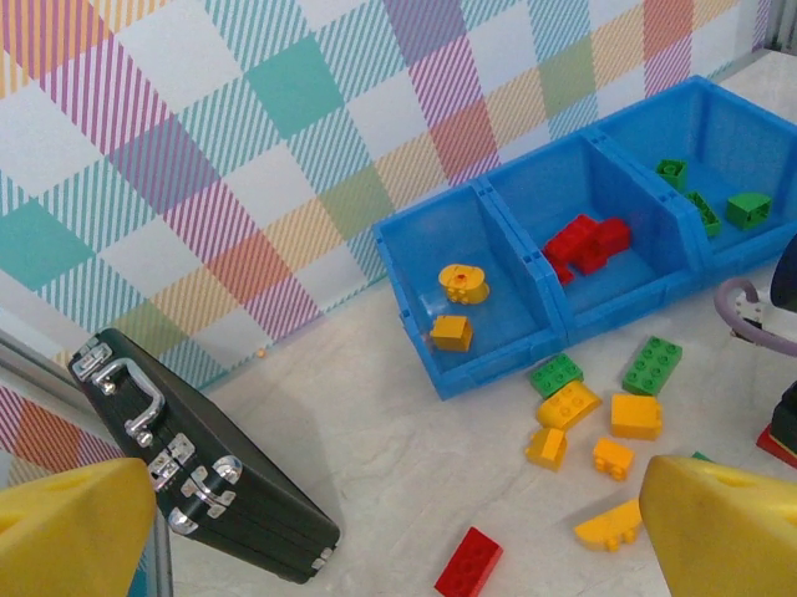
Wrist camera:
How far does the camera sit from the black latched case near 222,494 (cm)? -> ~36.3 cm.
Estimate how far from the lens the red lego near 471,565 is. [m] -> ~0.439 m.
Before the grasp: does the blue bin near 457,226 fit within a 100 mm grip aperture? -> No.
